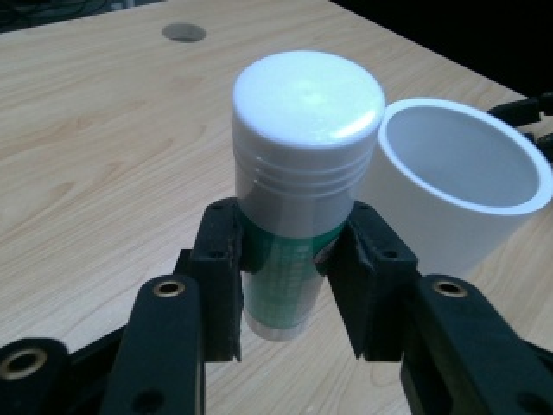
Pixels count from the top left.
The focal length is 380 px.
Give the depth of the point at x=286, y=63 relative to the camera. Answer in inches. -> 3.0 inches
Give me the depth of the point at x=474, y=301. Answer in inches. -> 2.7 inches
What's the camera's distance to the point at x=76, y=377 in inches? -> 2.3 inches
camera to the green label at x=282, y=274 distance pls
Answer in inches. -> 3.8 inches
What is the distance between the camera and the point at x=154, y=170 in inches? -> 14.6 inches
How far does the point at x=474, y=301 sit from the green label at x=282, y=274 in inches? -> 1.7 inches
